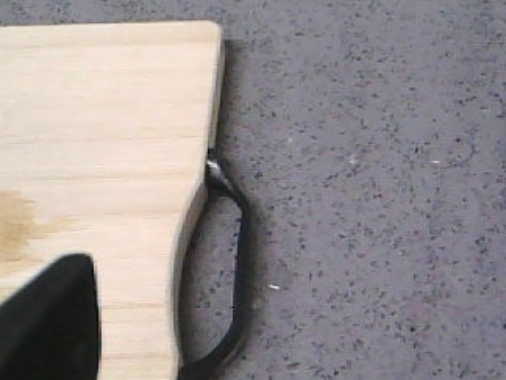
the black handle seen at (194, 372) from fingertips, gripper axes = Left 0.049 meters; down 0.117 meters; forward 0.122 meters
